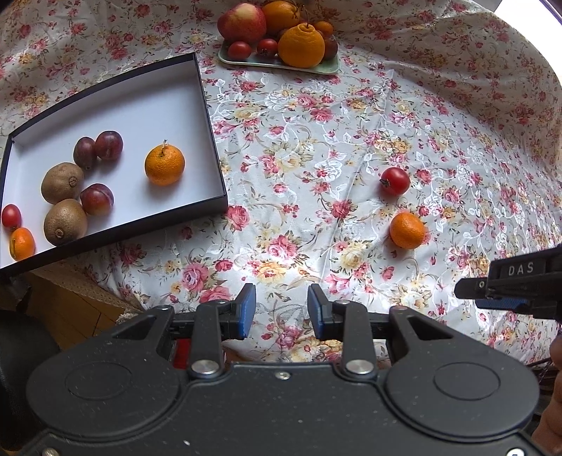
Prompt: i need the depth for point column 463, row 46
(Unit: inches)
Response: Roughly 11.7 inches from the viewpoint.

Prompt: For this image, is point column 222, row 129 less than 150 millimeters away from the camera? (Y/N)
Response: N.

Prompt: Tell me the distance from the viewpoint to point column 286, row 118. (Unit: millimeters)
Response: 305 millimeters or so.

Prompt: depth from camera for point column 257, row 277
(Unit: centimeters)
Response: 22.5 centimeters from the camera.

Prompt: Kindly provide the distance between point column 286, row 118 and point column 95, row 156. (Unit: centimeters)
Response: About 23.9 centimeters.

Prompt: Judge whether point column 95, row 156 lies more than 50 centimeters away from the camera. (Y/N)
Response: N.

